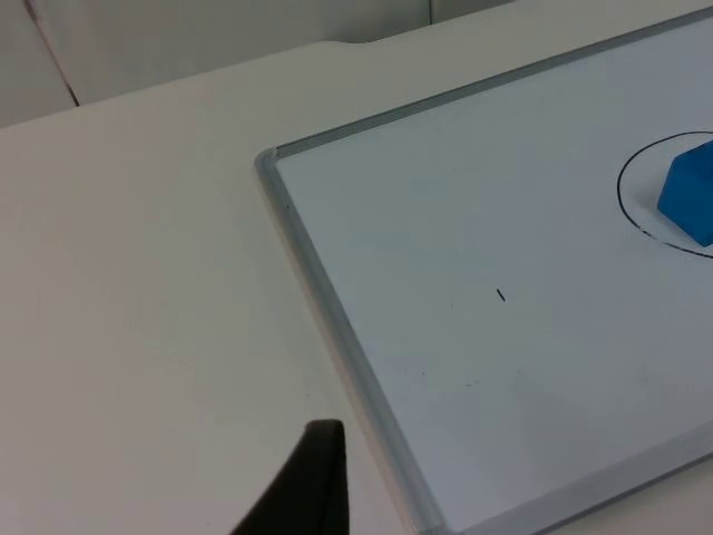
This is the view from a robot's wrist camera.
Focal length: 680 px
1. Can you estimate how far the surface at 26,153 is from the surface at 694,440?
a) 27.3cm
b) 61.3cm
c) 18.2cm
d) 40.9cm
b) 61.3cm
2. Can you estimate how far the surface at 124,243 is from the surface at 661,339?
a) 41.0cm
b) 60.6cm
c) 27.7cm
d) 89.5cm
a) 41.0cm
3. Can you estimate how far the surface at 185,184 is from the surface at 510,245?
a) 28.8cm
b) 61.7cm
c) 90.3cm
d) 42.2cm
a) 28.8cm
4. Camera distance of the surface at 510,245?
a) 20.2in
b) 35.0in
a) 20.2in
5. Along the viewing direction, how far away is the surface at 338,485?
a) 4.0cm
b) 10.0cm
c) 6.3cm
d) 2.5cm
b) 10.0cm
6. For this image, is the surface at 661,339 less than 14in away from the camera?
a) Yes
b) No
b) No
